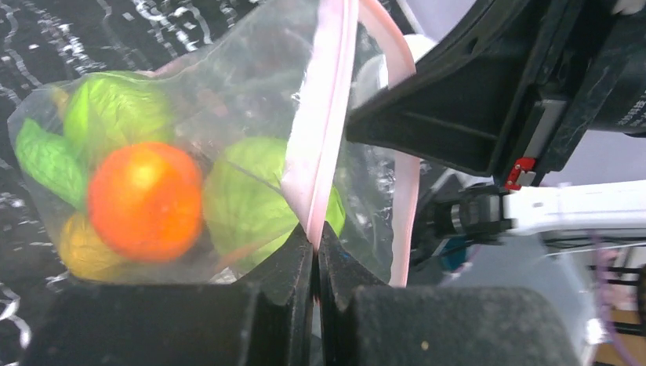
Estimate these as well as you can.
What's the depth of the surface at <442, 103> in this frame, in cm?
The camera is 16.0 cm from the surface at <442, 103>.
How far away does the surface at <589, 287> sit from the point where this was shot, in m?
Its depth is about 0.828 m.
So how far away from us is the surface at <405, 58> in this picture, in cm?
Somewhere near 15.8 cm.
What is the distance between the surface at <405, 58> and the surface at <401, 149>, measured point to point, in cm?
Looks like 4.7 cm.
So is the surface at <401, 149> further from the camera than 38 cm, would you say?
no
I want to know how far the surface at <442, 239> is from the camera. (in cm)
The depth is 57.0 cm.
